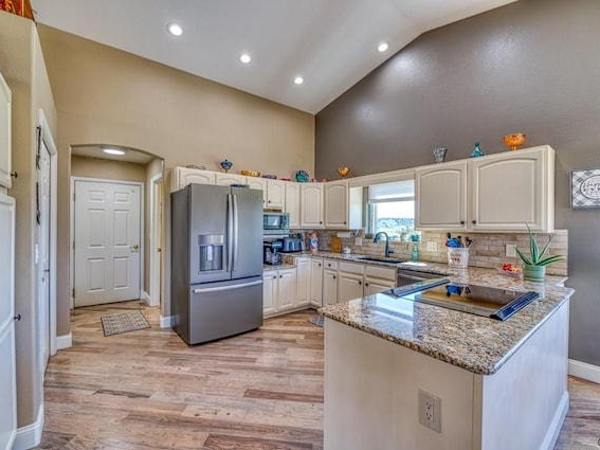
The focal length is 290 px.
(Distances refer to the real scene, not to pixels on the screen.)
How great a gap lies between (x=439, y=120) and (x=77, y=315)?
5.60 metres

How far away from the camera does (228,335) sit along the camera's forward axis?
3.34 meters

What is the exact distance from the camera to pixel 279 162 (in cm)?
477

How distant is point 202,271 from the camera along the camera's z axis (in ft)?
10.4

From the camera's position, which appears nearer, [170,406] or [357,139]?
[170,406]

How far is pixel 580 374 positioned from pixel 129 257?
600 centimetres

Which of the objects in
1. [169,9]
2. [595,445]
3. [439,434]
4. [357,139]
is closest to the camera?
[439,434]

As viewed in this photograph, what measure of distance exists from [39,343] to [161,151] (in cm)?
240

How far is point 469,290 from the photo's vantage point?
6.32 feet

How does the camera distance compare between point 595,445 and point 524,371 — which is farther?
point 595,445

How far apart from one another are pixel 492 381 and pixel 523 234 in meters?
2.45

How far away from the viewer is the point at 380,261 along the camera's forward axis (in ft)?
12.2

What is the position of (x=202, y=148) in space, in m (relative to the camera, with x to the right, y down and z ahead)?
(-1.34, -1.05, 3.97)

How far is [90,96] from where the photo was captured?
322 centimetres

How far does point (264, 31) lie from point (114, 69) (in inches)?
70.0

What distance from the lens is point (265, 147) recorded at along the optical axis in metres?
4.59

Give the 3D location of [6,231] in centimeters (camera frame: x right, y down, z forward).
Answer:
(-154, 3, 153)

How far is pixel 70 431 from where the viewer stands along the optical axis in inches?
75.3

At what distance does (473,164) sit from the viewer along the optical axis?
9.36 ft

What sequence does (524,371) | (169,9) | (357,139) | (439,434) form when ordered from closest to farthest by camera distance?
(439,434) < (524,371) < (169,9) < (357,139)

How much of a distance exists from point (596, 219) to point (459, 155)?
4.42 feet

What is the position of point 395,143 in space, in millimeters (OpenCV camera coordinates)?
(1330, -1134, 3982)

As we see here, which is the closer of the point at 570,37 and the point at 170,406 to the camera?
the point at 170,406
